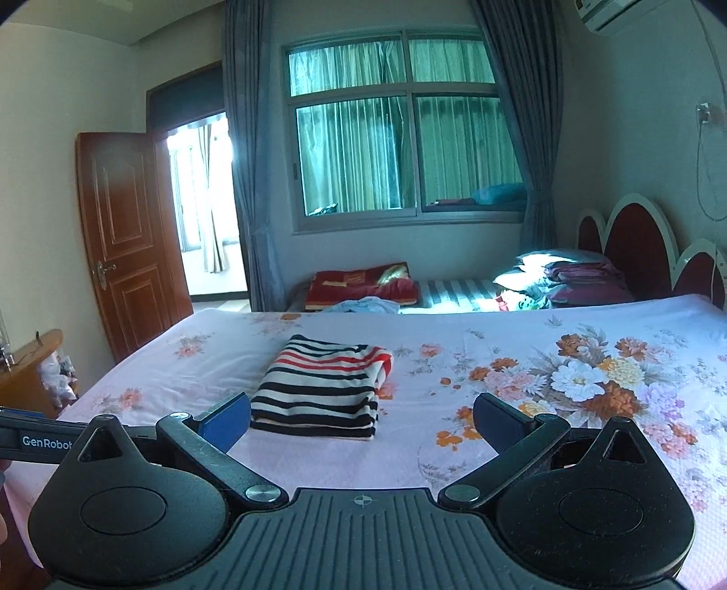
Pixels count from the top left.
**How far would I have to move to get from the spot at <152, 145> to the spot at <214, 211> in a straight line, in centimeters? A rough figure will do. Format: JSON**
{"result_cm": 162}

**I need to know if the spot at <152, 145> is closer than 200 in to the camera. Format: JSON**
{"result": true}

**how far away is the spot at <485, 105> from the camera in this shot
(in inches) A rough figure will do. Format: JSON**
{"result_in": 79}

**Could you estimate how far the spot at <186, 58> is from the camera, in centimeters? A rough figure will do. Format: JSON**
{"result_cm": 187}

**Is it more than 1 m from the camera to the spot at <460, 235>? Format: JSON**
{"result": true}

